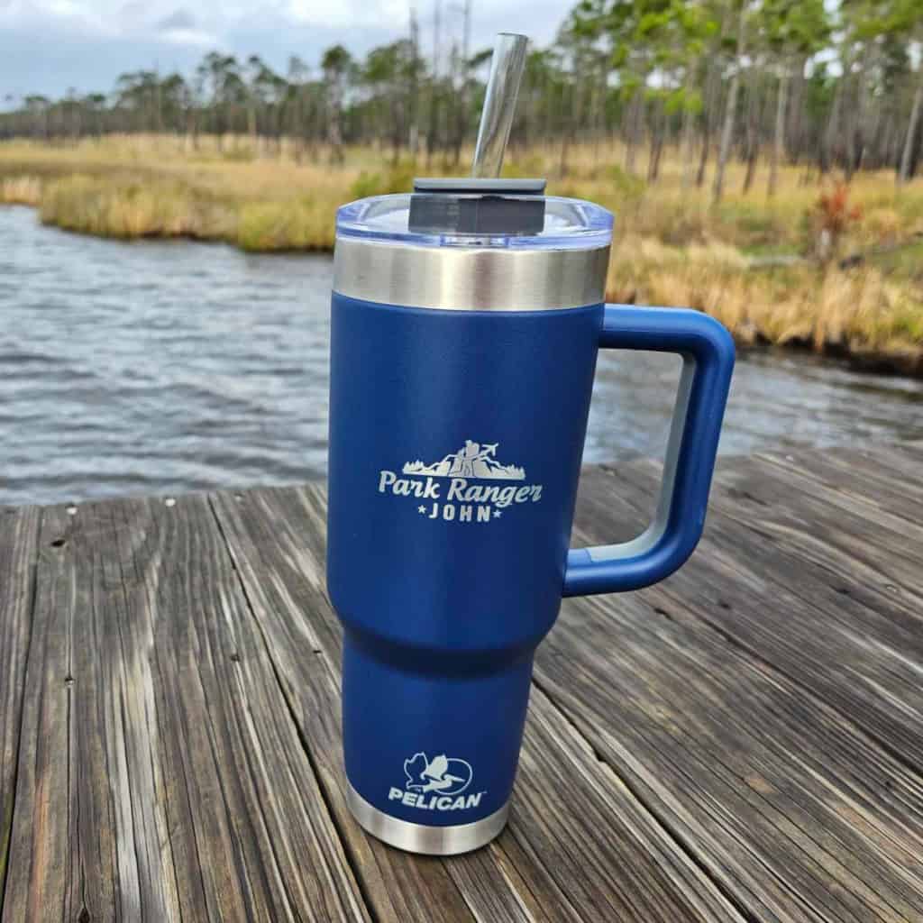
**Question:** From the image, estimate how long the black lid cap really is. Round it.
**Answer:** Measured end to end, the black lid cap is approximately 0.05 meters.

**Question:** Say which is physically larger, the clear plastic lid or the blue tumbler.
**Answer:** In actual size, the bigger of the clear plastic lid and the blue tumbler is the blue tumbler.

**Question:** If you measured straight from the blue tumbler @ (479, 479) to the blue handle @ (680, 449) with a ruler, what would you get? Round it.
**Answer:** The Euclidean distance from the blue tumbler @ (479, 479) to the blue handle @ (680, 449) measures 0.10 meters.

**Question:** How long would the blue handle be if I held it up to a ruler? Round it.
**Answer:** The maximum extent of the blue handle is roughly 0.11 meters.

**Question:** How much distance separates the camera from the blue tumbler? Round it.
**Answer:** The z-distance from the camera to the blue tumbler is 0.53 meters.

